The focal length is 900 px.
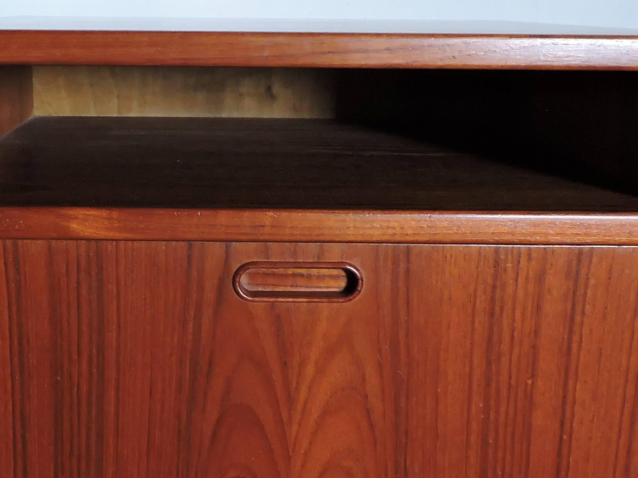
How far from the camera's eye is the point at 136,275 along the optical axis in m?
0.49

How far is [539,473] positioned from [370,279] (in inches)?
6.6

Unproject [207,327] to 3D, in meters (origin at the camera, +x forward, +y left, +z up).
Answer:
(0.51, 0.06, -0.05)

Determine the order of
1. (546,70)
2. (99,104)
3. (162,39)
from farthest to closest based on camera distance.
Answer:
(99,104)
(546,70)
(162,39)

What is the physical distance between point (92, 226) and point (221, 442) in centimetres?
15

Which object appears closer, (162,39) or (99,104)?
(162,39)

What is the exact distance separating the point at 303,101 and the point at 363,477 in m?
0.50

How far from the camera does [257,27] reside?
67 cm

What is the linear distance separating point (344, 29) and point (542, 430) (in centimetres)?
29

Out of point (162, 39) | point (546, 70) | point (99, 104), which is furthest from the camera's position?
point (99, 104)

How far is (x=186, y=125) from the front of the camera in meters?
0.87

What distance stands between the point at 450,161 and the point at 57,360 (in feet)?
1.11

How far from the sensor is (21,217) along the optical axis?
0.48 m

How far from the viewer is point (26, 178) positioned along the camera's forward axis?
1.85ft

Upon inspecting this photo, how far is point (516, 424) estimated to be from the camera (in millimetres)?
549

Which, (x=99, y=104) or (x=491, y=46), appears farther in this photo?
(x=99, y=104)

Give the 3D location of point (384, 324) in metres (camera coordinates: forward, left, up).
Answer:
(0.52, -0.04, -0.05)

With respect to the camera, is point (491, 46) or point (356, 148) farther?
point (356, 148)

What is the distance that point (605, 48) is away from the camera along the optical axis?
0.50 m

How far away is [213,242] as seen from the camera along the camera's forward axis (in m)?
0.50

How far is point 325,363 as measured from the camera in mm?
526

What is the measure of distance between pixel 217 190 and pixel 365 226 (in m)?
0.10

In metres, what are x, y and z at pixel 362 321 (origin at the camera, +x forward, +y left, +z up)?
(0.52, -0.02, -0.05)
